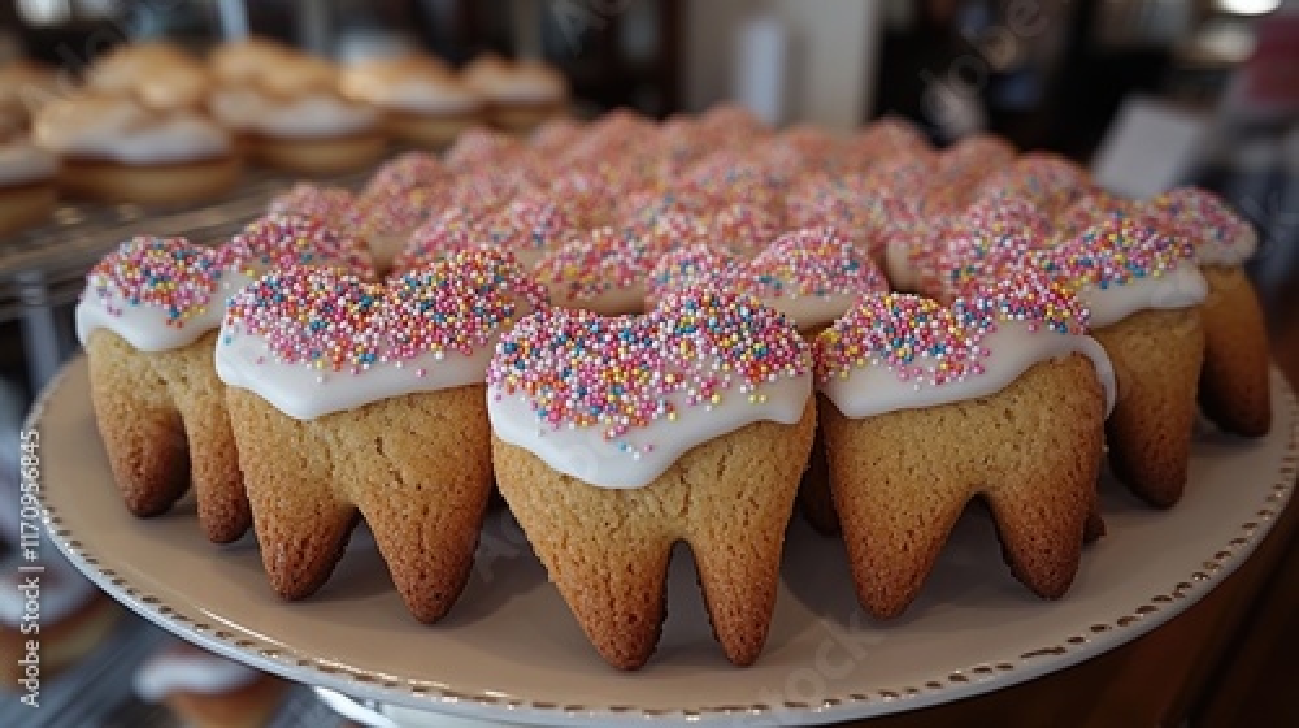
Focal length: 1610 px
max dimension of the blurred pastry in background located at 136,152	3 in
the tooth-shaped cookie located at 655,458 est. width	3 in
the blurred pastry in background located at 136,152 depth (from camera)	24 in
distance from camera to the tooth-shaped cookie located at 655,458	14 in
